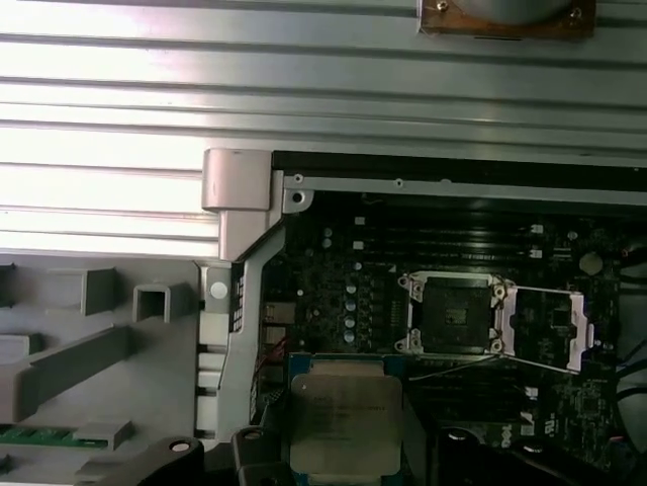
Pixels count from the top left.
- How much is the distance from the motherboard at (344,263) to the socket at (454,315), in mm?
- about 104 mm
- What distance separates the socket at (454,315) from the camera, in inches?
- about 13.5 in
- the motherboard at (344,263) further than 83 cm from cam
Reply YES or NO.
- NO
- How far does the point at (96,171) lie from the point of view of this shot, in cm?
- about 37.1 cm
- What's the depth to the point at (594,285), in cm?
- about 34.6 cm
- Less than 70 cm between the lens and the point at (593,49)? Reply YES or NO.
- YES
